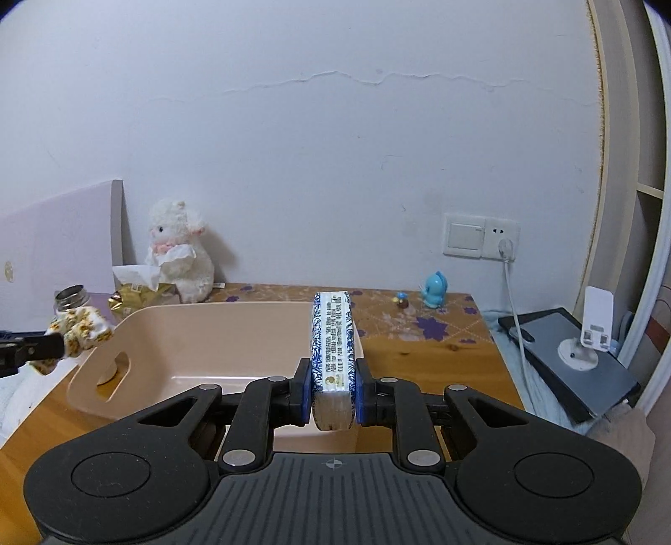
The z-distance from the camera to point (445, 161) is 54.7 cm.
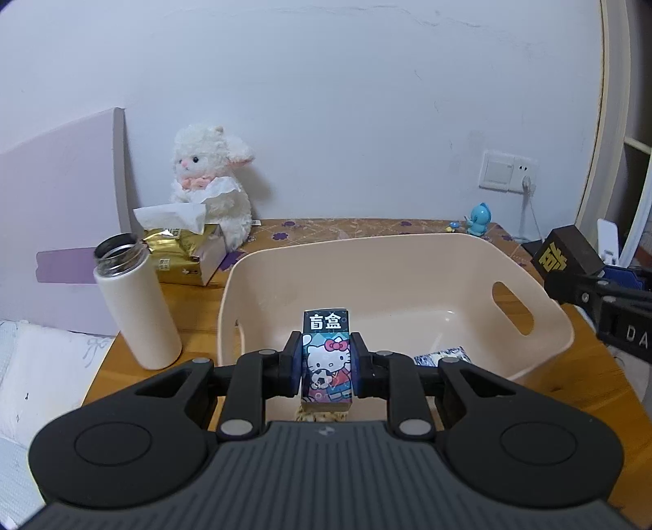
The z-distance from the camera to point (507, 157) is 57.8 cm.
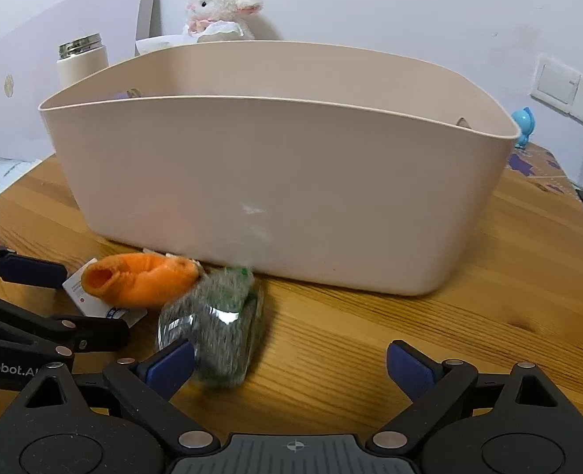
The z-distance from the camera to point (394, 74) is 26.9 cm.
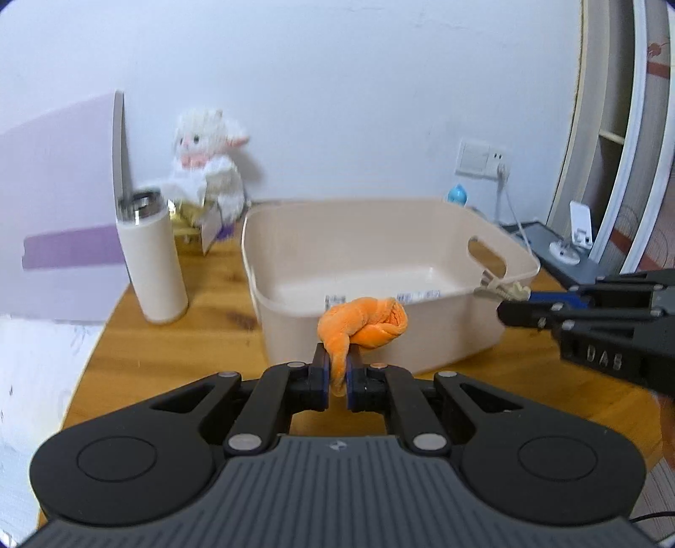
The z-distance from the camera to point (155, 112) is 51.9 cm.
